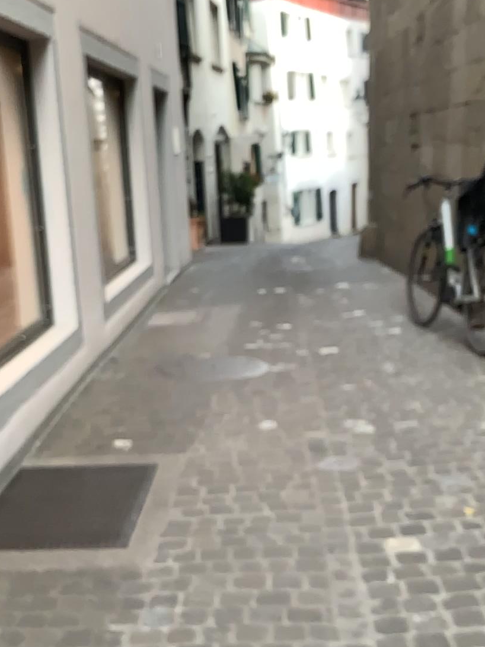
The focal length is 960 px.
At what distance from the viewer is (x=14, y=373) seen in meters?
4.76

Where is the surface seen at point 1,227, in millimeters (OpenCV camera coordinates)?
(-1227, -489, 4857)

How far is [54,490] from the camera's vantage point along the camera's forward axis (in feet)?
13.3

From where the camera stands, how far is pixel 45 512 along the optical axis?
3822 mm

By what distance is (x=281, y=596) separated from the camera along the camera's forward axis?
3.01 metres

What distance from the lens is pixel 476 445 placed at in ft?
14.0

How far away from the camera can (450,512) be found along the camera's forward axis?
11.7 ft

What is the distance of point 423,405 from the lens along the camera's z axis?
16.2 feet

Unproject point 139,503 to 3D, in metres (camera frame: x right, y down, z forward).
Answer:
(-0.42, 0.73, 3.87)

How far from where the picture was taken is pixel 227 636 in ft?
9.15

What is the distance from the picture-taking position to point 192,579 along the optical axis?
3174mm
